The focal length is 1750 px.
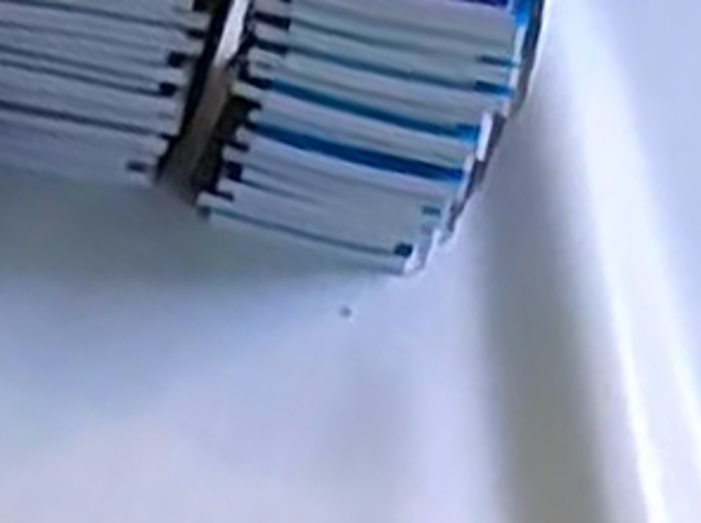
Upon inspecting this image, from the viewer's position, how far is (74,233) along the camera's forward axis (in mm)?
685

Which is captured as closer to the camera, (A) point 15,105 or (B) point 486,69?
(B) point 486,69

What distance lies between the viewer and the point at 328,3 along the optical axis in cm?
62.0

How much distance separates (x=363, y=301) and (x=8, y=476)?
16.8cm

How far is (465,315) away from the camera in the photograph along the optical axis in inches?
26.56

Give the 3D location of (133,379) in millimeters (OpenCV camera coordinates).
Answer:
(-77, 42, 623)

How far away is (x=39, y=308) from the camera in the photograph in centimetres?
64.6

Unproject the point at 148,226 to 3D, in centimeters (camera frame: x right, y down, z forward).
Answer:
(-8.1, -1.4, 69.7)

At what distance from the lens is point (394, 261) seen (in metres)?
0.699

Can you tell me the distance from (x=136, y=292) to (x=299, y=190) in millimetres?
77

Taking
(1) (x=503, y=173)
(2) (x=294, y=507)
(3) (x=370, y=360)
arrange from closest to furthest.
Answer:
(2) (x=294, y=507) < (3) (x=370, y=360) < (1) (x=503, y=173)

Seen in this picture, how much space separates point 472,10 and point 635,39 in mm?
255

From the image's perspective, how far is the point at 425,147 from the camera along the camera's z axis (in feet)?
2.177

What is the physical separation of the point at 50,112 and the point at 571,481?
0.251m

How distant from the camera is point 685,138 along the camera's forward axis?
0.787 meters

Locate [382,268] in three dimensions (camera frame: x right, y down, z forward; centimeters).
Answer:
(1.2, 0.3, 69.6)

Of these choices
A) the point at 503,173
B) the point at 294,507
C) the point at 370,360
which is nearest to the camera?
the point at 294,507

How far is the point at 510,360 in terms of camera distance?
2.149ft

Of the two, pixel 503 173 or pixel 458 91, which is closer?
pixel 458 91

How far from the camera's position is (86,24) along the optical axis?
67.1 centimetres

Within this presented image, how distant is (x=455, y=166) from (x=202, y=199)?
0.106 meters

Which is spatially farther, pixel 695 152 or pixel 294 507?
pixel 695 152

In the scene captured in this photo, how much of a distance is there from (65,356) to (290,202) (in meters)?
0.119
